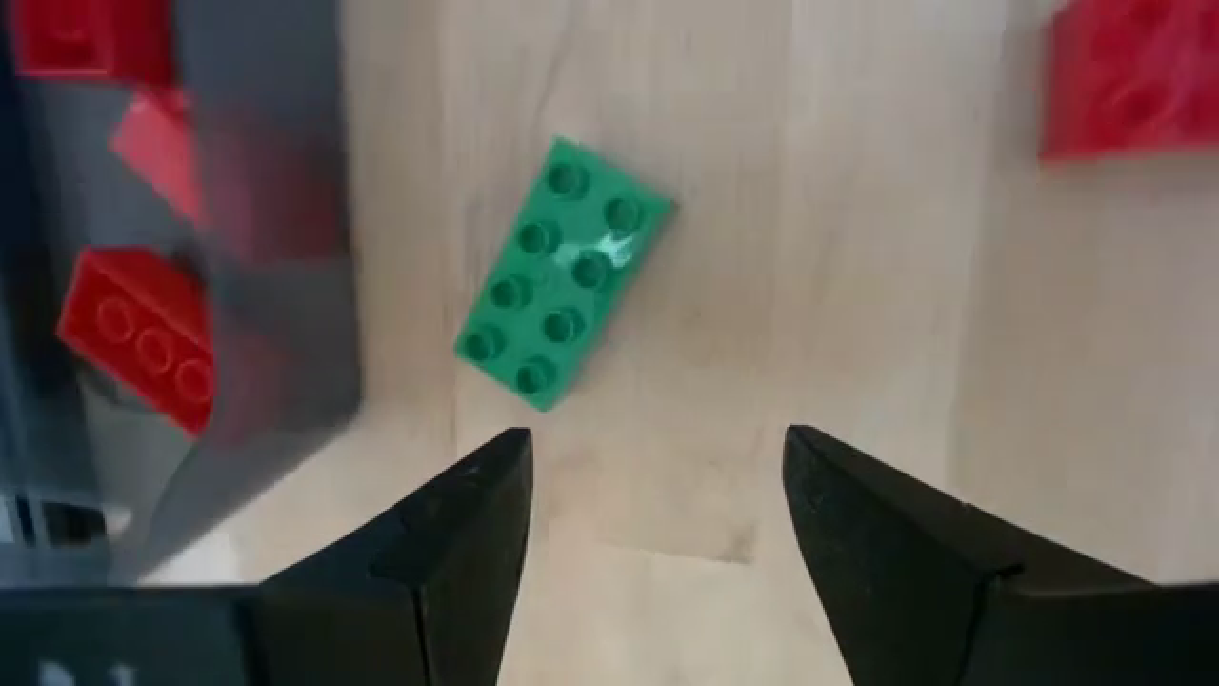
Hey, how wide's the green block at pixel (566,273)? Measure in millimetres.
30 mm
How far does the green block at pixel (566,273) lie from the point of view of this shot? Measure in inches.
5.8 in
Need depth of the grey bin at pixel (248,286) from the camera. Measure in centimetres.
14.5 cm
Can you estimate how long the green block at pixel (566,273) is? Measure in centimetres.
6.1 cm
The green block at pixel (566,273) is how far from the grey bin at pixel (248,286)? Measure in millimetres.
75 mm
